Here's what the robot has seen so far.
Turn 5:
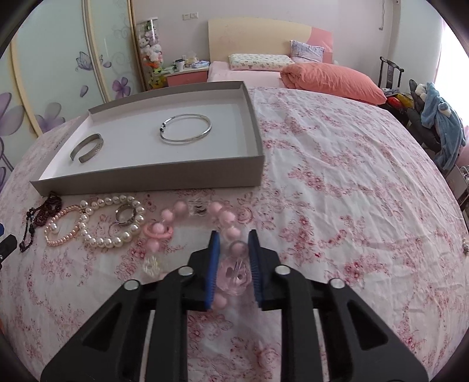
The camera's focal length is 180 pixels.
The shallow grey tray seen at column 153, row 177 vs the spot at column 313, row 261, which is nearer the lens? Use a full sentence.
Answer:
Between the shallow grey tray seen at column 153, row 177 and the spot at column 313, row 261, the one closer to the camera is the spot at column 313, row 261.
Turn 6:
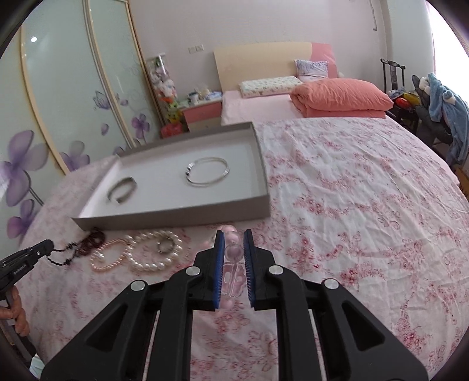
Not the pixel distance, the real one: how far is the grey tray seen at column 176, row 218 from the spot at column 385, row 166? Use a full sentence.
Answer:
From the grey tray seen at column 176, row 218 to the spot at column 385, row 166 it is 0.319 m.
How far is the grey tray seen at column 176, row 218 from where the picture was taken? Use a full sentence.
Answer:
The distance from the camera to the grey tray seen at column 176, row 218 is 0.196 m.
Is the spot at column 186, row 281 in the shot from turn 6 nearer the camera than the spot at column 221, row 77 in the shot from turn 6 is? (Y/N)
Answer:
Y.
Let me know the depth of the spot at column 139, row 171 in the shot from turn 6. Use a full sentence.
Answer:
The range from the camera to the spot at column 139, row 171 in the shot from turn 6 is 0.335 m.
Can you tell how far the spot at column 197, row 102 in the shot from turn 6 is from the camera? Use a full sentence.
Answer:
Measured from the camera, the spot at column 197, row 102 in the shot from turn 6 is 1.821 m away.
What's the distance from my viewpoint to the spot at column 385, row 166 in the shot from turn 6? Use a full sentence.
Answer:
Seen from the camera, the spot at column 385, row 166 in the shot from turn 6 lies at a depth of 0.215 m.
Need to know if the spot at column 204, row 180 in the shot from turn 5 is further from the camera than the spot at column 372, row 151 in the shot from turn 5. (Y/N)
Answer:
N.
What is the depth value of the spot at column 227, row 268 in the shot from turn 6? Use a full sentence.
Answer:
Relative to the camera, the spot at column 227, row 268 in the shot from turn 6 sits at a depth of 0.110 m.
